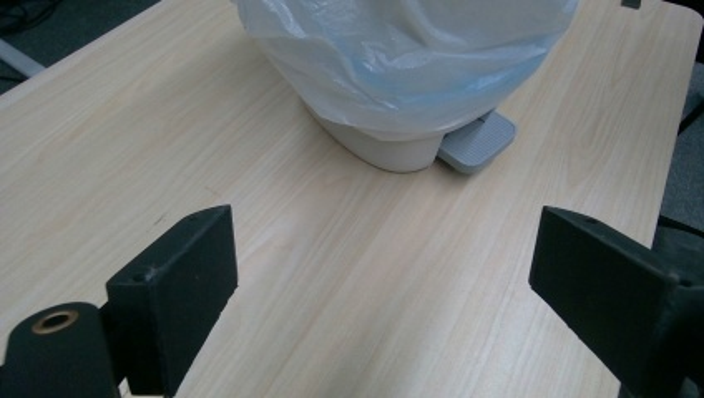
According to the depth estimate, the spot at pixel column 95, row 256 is 27.7 centimetres from the camera.
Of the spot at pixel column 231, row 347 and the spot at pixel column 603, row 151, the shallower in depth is the spot at pixel column 231, row 347.
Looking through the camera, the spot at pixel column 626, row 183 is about 31.3 centimetres away.
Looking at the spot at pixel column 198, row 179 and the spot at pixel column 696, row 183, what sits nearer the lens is the spot at pixel column 198, row 179.
